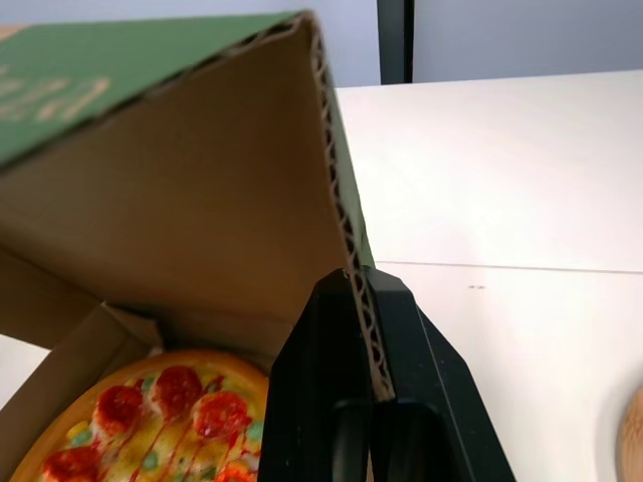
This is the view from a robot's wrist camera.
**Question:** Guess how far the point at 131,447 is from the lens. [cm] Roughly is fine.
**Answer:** approximately 23 cm

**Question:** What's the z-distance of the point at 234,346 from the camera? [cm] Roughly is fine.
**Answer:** approximately 28 cm

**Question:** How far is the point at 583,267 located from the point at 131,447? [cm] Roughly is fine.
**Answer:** approximately 34 cm

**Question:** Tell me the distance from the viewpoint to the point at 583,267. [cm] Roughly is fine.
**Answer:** approximately 30 cm

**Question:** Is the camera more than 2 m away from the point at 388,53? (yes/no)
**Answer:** no

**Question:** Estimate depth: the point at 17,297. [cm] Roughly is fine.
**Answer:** approximately 24 cm

